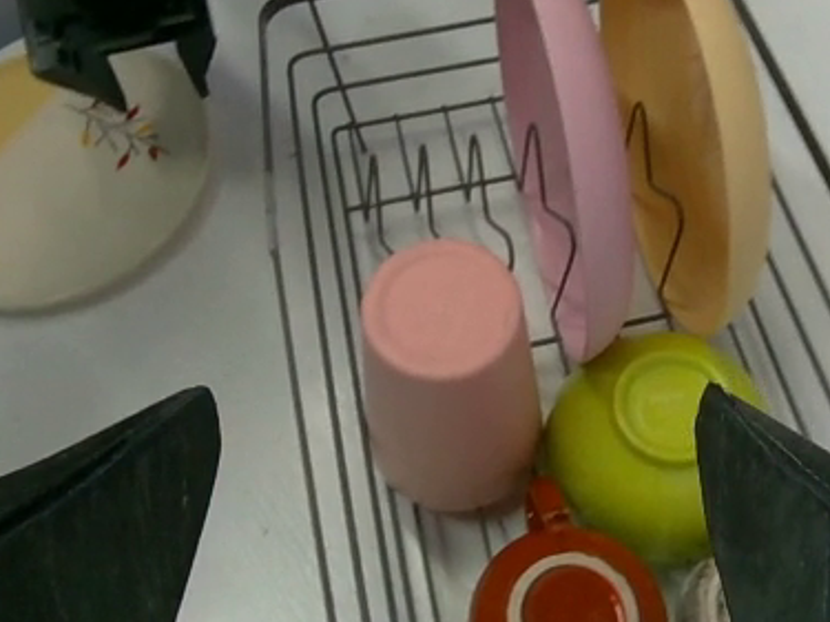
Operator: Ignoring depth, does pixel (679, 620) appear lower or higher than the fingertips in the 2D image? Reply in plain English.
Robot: Pixel (679, 620) is lower in the 2D image.
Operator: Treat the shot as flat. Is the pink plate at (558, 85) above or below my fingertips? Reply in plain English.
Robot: The pink plate at (558, 85) appears above the fingertips in the shot.
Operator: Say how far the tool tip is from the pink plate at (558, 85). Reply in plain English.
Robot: I'd put it at 19.5 cm.
